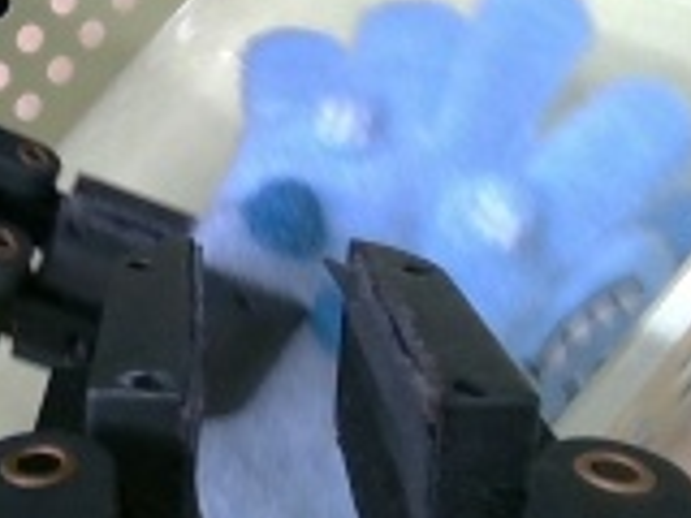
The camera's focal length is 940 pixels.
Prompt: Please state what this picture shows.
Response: The picture shows a black gripper positioned over a soft, light blue, glove-like item resting on a pale surface.

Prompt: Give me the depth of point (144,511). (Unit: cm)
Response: 7.4

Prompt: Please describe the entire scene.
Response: A soft, light blue fuzzy item with rounded, finger-like lobes, white spots and a darker blue spot lies on a pale surface. Two black gripper jaws extend over it from the bottom of the view. A pale panel with round holes is visible in the upper left corner.

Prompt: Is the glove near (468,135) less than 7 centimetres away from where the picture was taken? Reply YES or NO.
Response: NO

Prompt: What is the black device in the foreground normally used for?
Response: It is normally used for grasping and holding objects.

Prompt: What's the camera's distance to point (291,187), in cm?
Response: 14.7

